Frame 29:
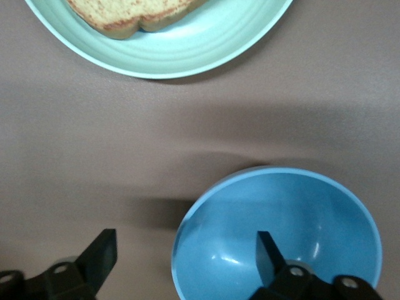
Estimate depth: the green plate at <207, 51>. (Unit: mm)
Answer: 170 millimetres.
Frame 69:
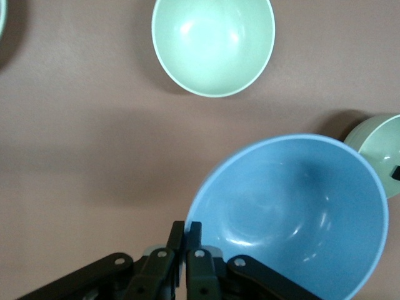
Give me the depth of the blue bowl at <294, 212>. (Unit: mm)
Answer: 191 millimetres.
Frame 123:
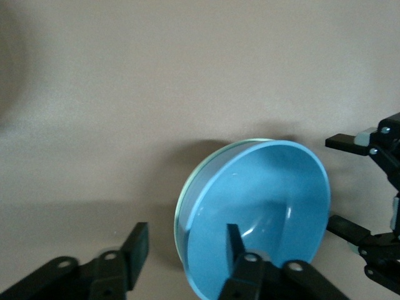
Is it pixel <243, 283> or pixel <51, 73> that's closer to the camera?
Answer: Pixel <243, 283>.
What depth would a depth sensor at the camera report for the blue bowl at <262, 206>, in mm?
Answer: 236 millimetres.
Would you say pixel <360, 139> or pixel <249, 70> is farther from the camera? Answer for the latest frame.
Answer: Pixel <249, 70>.
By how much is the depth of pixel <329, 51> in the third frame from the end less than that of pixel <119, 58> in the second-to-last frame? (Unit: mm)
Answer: 121 millimetres.
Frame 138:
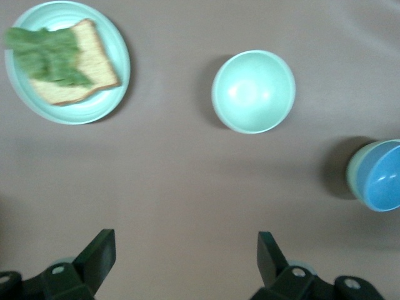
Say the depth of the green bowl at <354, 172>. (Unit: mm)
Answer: 444 millimetres.
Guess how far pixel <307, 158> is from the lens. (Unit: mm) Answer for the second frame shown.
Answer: 169 millimetres.
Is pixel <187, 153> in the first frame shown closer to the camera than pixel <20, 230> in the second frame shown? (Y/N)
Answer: Y.
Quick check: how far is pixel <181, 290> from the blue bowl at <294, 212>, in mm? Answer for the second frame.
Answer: 309 millimetres.
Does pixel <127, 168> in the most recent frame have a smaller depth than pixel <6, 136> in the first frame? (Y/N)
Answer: N.
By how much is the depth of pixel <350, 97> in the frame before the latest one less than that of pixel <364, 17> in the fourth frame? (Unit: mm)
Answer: 167 millimetres.
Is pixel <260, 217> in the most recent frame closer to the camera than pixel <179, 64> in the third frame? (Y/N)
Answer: N.
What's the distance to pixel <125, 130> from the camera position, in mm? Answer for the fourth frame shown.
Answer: 461 millimetres.
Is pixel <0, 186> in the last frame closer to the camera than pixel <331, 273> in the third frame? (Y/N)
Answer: N.
